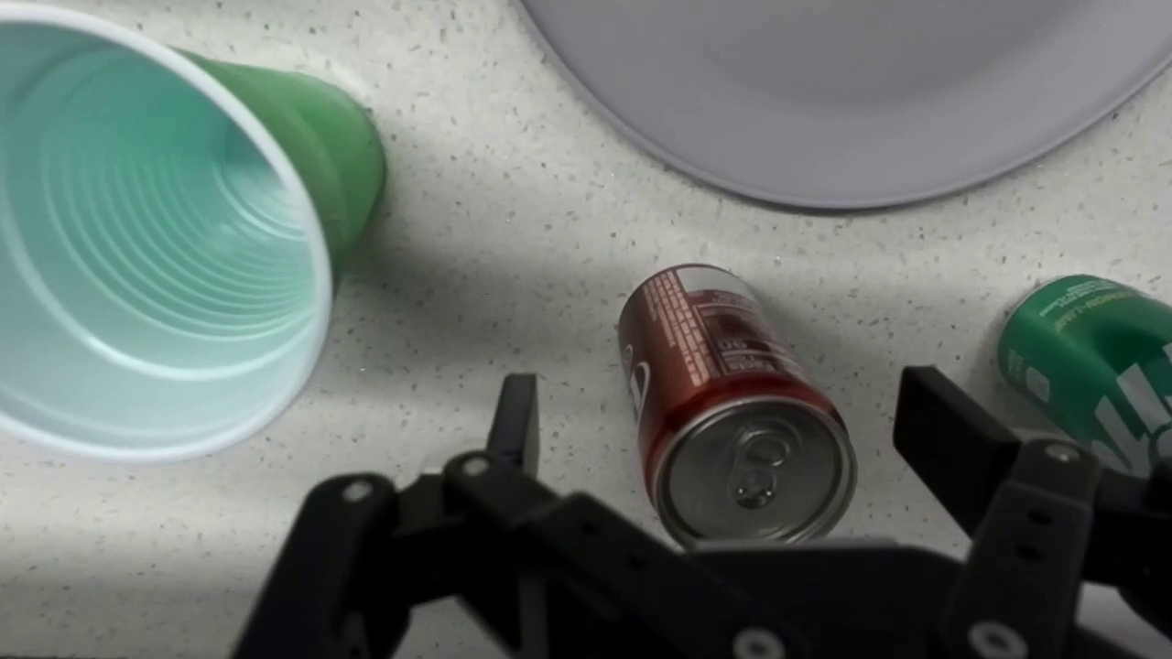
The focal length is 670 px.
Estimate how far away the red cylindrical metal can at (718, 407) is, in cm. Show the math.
Physical size ≈ 5.1 cm
Endpoints: (637, 423), (815, 388)
Apparent size = √((815 - 637)² + (423 - 388)²) = 181 px
Distance from the camera = focal length · physical size / apparent size = 670 · 5.1 / 181 = 18.9 cm
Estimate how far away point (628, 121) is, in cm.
23.5
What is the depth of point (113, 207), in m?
0.181
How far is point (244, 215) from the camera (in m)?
0.235
